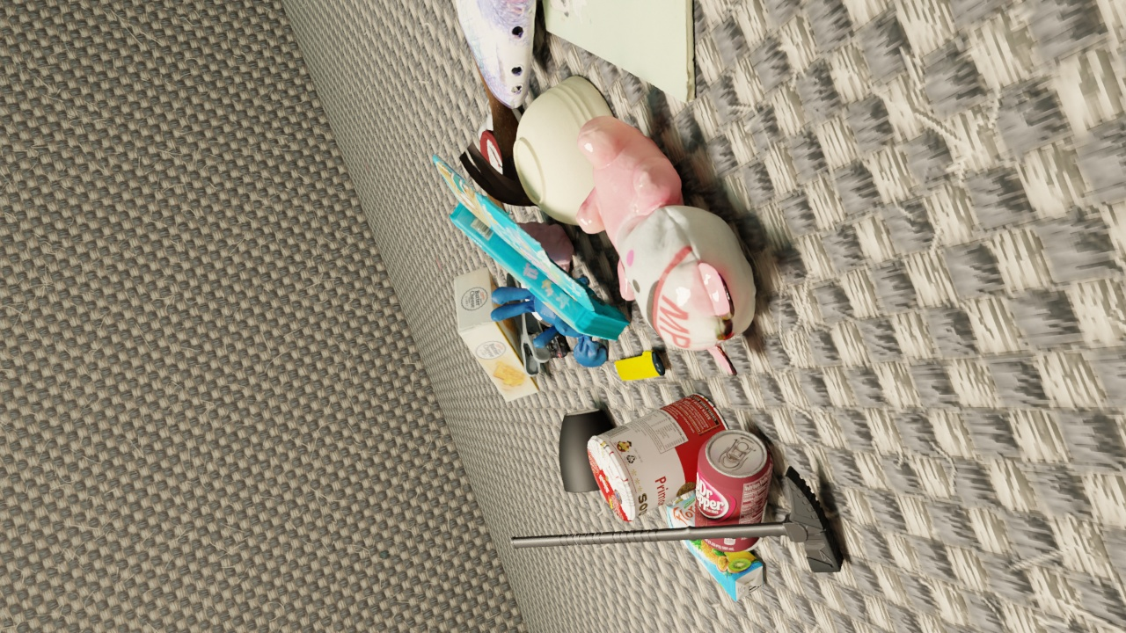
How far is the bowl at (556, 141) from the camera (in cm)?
80.4
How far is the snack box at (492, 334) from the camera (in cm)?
122.5
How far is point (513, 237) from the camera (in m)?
0.839
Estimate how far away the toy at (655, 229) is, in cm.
64.7
